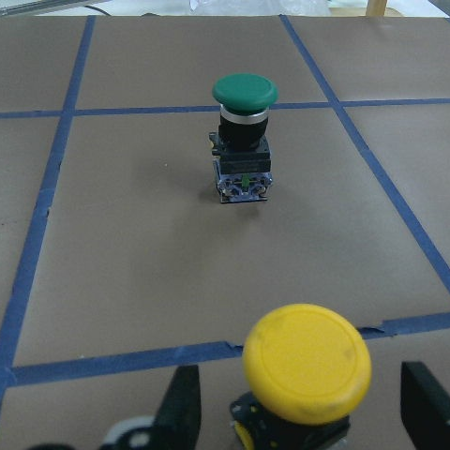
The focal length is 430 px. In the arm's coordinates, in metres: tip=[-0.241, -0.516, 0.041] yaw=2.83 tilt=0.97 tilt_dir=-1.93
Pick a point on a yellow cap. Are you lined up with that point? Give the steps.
Yellow cap: pixel (307, 360)
Going straight down, the gripper lands at: (299, 385)
Offset right in the picture: about -0.003 m
Offset up in the picture: about -0.011 m, ignoring height (the point only appears above the landing spot because of the viewpoint)
Picture right, in the arm's axes = (cos(yaw), sin(yaw)) = (cos(2.83), sin(2.83)) = (-0.952, 0.307)
Picture up, in the arm's axes = (-sin(yaw), cos(yaw)) = (-0.307, -0.952)
Move = offset right * picture right + offset up * picture up = -0.003 * (-0.952, 0.307) + (-0.011) * (-0.307, -0.952) = (0.006, 0.010) m
Goal = tip + move = (-0.241, -0.516) + (0.006, 0.010) = (-0.235, -0.506) m
Distance to move = sqrt(0.006^2 + 0.010^2) = 0.012 m
Lined up (within 0.02 m)? 0.012 < 0.02, so yes
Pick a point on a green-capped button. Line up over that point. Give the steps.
Green-capped button: pixel (247, 94)
Going straight down, the gripper lands at: (299, 385)
Offset right in the picture: about -0.026 m
Offset up in the picture: about 0.155 m
Picture right, in the arm's axes = (cos(yaw), sin(yaw)) = (cos(2.83), sin(2.83)) = (-0.952, 0.307)
Picture up, in the arm's axes = (-sin(yaw), cos(yaw)) = (-0.307, -0.952)
Move = offset right * picture right + offset up * picture up = -0.026 * (-0.952, 0.307) + 0.155 * (-0.307, -0.952) = (-0.023, -0.156) m
Goal = tip + move = (-0.241, -0.516) + (-0.023, -0.156) = (-0.264, -0.672) m
Distance to move = sqrt((-0.023)^2 + (-0.156)^2) = 0.158 m
Lined up before moving (within 0.02 m)? 0.158 >= 0.02, so no
